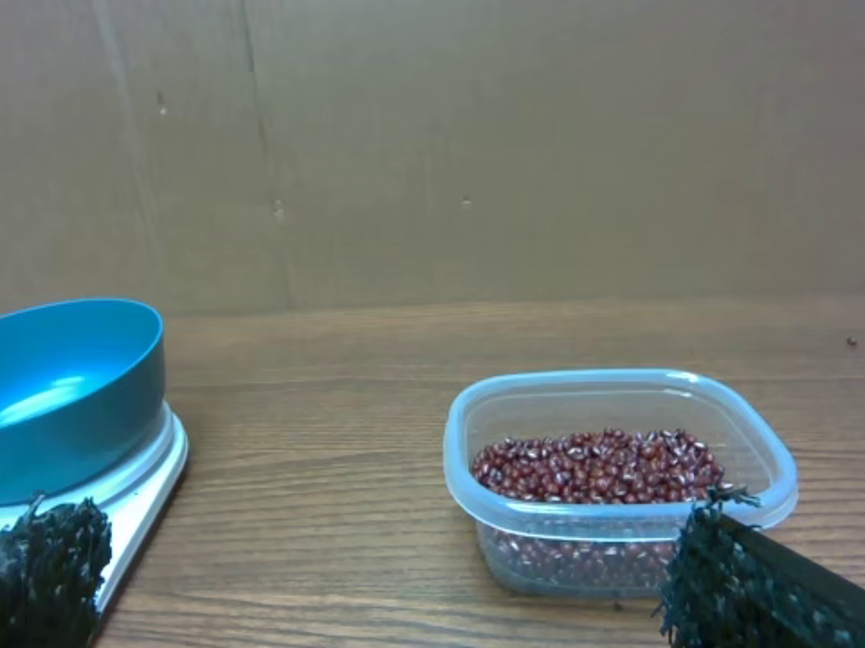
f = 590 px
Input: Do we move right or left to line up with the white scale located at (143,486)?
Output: Left.
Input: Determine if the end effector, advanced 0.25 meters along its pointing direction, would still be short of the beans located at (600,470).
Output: No.
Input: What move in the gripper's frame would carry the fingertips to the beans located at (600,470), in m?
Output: Right by 0.104 meters; down by 0.125 meters; forward by 0.172 meters.
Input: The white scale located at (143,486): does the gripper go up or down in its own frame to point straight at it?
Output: Down.
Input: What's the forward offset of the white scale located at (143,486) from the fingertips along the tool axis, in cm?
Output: 21.3 centimeters.
